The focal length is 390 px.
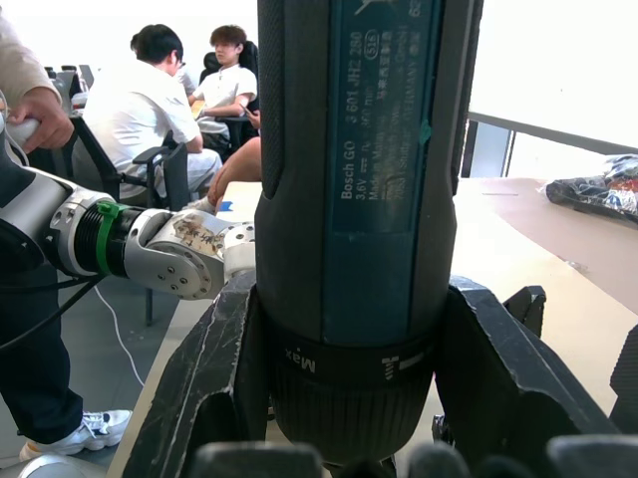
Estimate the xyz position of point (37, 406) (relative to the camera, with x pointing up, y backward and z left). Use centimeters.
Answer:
(-37.3, -86.1, 63.6)

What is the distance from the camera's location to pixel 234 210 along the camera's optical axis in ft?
1.89

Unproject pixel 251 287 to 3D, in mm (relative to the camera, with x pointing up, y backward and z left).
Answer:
(-10, -78, 14)

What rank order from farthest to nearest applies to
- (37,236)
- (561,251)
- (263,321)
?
(561,251), (37,236), (263,321)

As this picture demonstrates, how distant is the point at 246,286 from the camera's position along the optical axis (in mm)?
78

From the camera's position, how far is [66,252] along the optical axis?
274 mm

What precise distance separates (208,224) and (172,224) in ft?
0.09

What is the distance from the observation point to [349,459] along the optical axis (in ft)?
0.27

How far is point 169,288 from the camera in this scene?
0.961 feet

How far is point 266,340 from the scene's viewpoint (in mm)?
78

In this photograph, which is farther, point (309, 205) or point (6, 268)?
point (6, 268)

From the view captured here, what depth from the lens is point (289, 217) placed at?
0.06 m

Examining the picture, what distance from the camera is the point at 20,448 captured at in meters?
0.97

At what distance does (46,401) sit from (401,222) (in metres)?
1.09

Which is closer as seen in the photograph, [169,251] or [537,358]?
[537,358]

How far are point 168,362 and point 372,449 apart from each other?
0.05 metres

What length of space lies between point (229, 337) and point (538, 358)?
0.05 metres

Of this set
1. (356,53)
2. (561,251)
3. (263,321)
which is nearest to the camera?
(356,53)

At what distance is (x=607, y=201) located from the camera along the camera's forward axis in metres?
0.55

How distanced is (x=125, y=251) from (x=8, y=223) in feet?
0.24

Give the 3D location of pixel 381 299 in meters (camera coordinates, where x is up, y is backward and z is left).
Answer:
(-0.010, -0.066, -0.010)
